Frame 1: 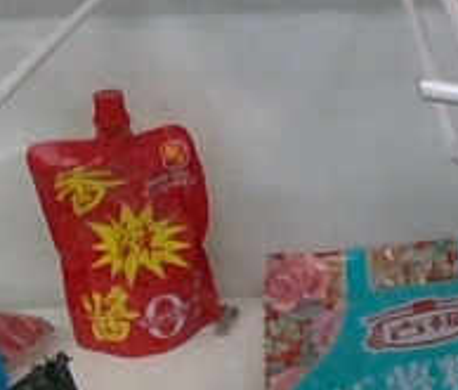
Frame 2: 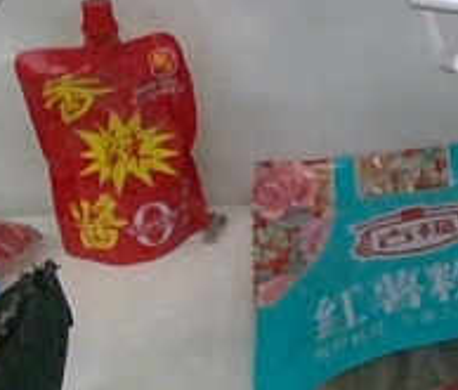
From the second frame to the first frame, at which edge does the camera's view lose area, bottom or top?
bottom
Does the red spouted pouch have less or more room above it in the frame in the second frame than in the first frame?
less
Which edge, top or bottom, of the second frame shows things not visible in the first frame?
bottom
